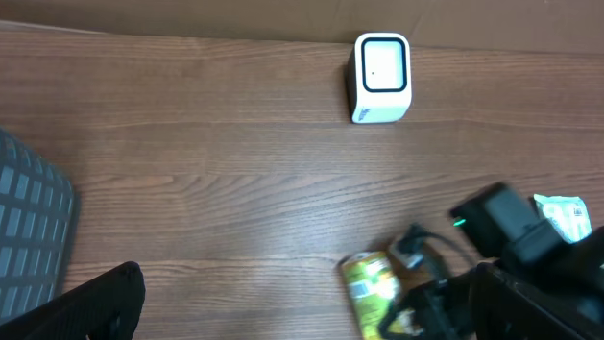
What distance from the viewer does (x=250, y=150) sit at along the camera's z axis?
496 millimetres

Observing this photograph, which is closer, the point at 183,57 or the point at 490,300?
the point at 490,300

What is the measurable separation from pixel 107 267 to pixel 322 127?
0.376 m

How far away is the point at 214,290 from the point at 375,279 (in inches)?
8.64

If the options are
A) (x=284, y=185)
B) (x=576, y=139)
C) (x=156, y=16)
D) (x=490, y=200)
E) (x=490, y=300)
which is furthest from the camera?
(x=576, y=139)

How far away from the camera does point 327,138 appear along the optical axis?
0.518 m

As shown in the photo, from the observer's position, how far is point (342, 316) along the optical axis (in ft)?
0.227

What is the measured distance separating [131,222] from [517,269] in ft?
1.538

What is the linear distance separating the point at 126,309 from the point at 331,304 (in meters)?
0.397

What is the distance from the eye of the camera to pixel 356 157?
0.513 metres

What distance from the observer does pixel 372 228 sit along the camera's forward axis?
0.481m

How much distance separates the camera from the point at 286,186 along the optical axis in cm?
48.5

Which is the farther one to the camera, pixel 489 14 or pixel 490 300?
pixel 489 14

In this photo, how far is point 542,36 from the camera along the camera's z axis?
582 millimetres

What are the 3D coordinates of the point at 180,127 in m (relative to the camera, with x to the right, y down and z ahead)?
(-0.193, -0.068, 0.494)

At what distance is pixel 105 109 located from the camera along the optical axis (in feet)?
1.603

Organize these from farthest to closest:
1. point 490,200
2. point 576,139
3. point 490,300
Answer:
point 576,139 > point 490,200 > point 490,300

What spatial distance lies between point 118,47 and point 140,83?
81 mm

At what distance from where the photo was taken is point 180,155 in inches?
18.93

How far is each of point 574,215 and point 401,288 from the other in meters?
0.322

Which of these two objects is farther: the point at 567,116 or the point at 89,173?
the point at 567,116

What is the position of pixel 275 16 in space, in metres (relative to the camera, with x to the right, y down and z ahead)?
(-0.045, -0.258, 0.524)

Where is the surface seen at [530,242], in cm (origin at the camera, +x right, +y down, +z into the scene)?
(20.7, 6.6, 27.8)
